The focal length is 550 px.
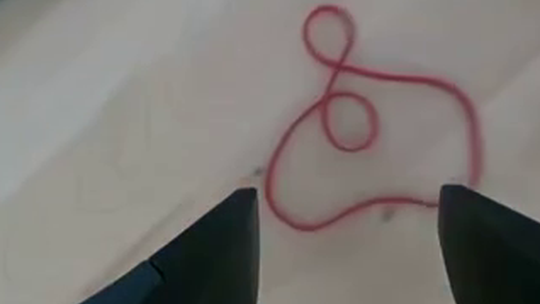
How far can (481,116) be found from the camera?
207 millimetres

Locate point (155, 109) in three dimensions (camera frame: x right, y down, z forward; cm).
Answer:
(-4.5, -1.7, 22.1)

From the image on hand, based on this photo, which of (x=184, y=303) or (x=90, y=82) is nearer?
(x=184, y=303)

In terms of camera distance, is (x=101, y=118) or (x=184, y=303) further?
(x=101, y=118)

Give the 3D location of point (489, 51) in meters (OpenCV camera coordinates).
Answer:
(0.085, -0.039, 0.207)

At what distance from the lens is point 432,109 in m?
0.21

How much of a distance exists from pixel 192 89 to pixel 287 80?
3.8cm

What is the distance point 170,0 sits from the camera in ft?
0.72

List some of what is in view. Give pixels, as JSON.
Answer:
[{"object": "red rubber band", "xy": [354, 124]}]

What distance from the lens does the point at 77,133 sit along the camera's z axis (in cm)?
22.4

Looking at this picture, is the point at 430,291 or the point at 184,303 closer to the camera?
the point at 184,303

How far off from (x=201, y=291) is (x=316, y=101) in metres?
0.15

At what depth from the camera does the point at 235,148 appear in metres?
0.22

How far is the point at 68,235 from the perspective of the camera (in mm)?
223

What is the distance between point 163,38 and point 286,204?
3.24 inches

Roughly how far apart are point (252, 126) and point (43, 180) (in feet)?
0.28

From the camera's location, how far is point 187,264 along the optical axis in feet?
0.24

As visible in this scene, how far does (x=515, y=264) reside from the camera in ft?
0.24
